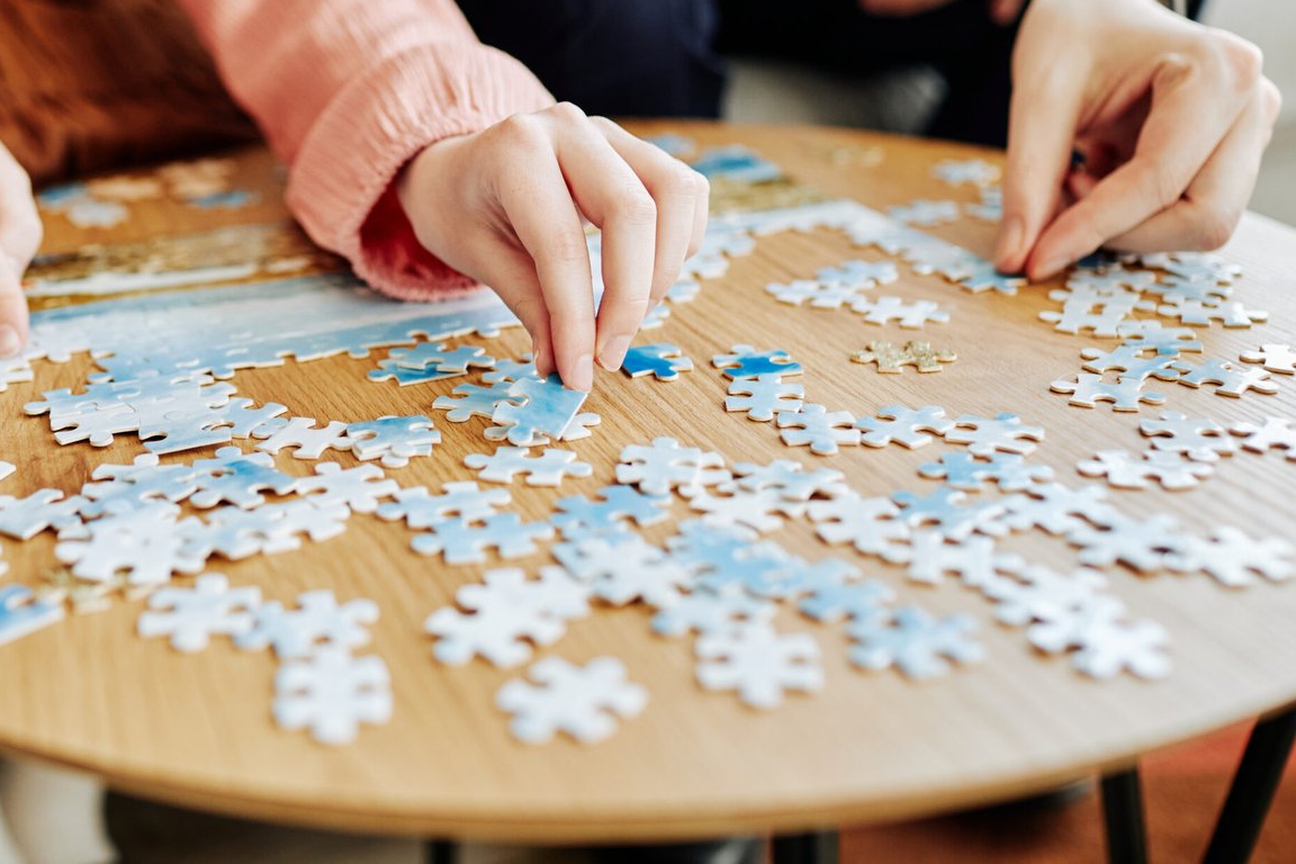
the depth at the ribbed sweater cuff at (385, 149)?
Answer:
about 27.0 inches
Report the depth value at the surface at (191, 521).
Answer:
about 21.1 inches
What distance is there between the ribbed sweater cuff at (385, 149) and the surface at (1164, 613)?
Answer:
about 12.8 inches
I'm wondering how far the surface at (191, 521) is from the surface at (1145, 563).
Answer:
about 10.7 inches
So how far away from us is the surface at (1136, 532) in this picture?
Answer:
about 20.5 inches
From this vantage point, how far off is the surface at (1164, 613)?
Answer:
about 19.4 inches
